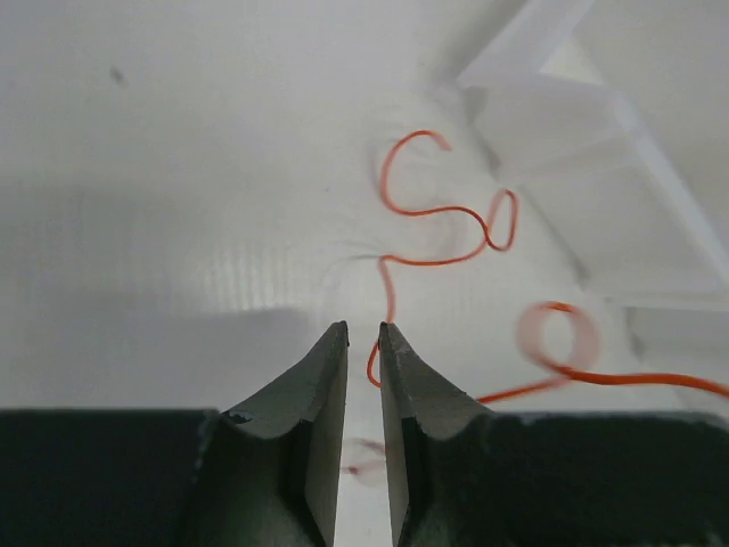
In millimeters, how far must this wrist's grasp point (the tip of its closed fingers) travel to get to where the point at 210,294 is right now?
65

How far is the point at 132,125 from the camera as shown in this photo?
0.161 m

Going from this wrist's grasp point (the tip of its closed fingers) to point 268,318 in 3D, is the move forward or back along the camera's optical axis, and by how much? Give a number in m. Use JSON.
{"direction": "forward", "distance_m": 0.033}

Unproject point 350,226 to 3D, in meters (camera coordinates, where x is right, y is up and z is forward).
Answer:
(-0.007, 0.024, 0.199)

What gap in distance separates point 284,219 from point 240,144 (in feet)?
0.112

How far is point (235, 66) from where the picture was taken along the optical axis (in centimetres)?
17.7

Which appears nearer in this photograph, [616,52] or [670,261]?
[670,261]

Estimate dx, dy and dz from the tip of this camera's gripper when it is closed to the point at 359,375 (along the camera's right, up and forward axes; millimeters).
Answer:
(-2, -25, 51)

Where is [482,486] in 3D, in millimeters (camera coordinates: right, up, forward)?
(8, -15, 32)

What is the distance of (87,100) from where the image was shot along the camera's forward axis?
15.5 centimetres

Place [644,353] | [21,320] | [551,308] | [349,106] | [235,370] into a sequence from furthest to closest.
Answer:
1. [644,353]
2. [551,308]
3. [349,106]
4. [235,370]
5. [21,320]

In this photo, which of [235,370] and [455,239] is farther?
[455,239]

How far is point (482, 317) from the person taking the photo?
23.0 cm

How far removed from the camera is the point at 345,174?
7.78 inches

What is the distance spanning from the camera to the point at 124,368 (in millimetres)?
160

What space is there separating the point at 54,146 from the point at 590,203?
0.222 metres

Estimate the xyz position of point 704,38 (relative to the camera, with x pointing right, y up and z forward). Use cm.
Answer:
(16.9, 12.1, 22.2)

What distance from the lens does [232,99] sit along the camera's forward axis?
0.177 metres

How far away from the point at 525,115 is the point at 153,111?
0.152m

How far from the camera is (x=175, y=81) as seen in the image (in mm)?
168

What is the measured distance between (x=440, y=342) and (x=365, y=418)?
0.170ft

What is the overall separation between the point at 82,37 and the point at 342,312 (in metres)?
0.140

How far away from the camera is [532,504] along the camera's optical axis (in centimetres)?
2.9

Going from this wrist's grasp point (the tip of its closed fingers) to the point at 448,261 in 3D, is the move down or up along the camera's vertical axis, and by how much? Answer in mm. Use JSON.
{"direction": "up", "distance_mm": 27}

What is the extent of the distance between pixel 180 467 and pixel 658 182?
0.198m

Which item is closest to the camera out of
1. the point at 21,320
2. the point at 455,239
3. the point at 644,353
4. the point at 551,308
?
the point at 21,320

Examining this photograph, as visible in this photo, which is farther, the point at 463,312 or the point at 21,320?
the point at 463,312
